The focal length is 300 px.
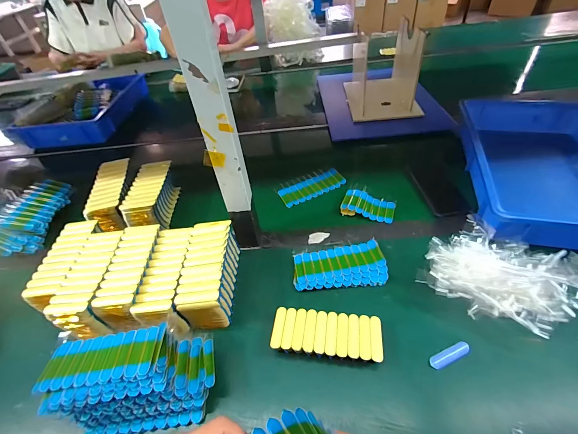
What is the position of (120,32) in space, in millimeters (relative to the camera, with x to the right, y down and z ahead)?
(-951, -1038, 1689)

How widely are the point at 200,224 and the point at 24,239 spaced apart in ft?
1.36

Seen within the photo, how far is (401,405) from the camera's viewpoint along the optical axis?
1.262 ft

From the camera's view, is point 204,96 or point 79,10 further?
point 79,10

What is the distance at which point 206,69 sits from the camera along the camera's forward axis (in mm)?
360

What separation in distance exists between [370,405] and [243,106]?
200.7 cm

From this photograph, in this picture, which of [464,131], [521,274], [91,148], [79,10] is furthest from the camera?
[79,10]

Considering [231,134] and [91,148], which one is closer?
[231,134]

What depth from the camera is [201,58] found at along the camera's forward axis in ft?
1.16

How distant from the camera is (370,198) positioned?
2.110 feet

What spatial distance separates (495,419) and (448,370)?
0.07 metres

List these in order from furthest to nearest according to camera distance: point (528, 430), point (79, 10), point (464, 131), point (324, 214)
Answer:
point (79, 10) → point (464, 131) → point (324, 214) → point (528, 430)

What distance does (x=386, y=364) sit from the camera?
1.365 feet

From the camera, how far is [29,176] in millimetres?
1051

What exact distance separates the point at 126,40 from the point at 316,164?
1.37m

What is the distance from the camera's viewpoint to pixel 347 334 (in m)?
0.43

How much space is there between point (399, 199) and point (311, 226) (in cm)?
20.2

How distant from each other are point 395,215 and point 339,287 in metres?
0.21

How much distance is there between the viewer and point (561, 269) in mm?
403

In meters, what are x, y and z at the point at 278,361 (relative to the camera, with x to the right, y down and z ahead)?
(-0.015, 0.210, 0.436)

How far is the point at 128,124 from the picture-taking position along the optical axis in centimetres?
103.8

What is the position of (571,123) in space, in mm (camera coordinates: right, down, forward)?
(714, -237, 757)

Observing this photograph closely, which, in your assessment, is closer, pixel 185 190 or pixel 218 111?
pixel 218 111
